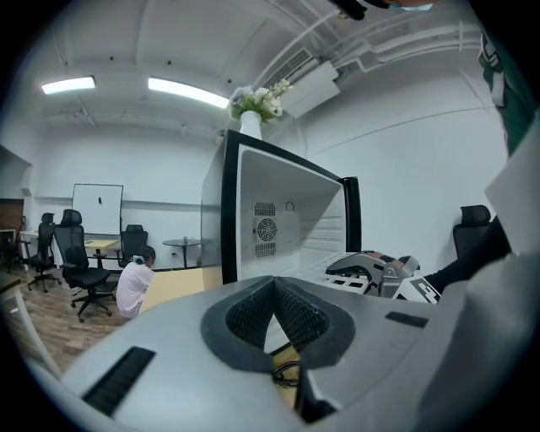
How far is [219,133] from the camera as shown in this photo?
2257 mm

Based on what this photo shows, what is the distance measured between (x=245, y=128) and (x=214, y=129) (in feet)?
9.200

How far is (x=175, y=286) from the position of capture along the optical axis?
0.519 meters

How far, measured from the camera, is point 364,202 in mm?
1327

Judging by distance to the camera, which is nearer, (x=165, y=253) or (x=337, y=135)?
(x=337, y=135)

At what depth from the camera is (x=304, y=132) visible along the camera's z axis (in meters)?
2.024

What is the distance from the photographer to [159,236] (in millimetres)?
2090

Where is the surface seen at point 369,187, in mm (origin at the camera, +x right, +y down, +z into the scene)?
(1158, -316, 1273)

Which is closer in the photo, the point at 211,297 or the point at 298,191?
the point at 211,297

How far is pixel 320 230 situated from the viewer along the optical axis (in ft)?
1.546

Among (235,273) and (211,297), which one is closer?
(211,297)

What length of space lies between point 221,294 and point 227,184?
0.471 ft

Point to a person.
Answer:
[133, 283]

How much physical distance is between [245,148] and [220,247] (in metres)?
0.161

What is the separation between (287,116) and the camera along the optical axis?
2.203 meters

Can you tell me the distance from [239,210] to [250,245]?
25.9 cm

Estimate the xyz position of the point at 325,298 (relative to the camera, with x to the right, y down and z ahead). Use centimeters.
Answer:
(3.4, 5.3, 6.9)

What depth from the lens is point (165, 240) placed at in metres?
2.165
